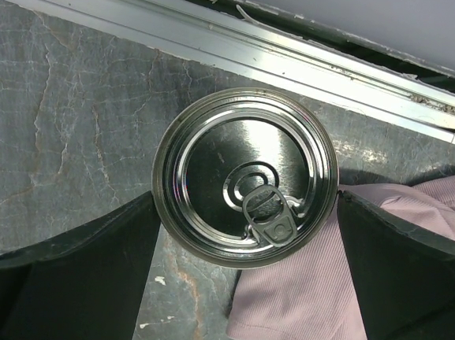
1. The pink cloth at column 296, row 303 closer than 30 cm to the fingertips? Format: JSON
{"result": true}
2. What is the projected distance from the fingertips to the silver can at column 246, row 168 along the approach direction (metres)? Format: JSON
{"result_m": 0.005}
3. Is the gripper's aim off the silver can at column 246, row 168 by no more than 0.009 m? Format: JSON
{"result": false}
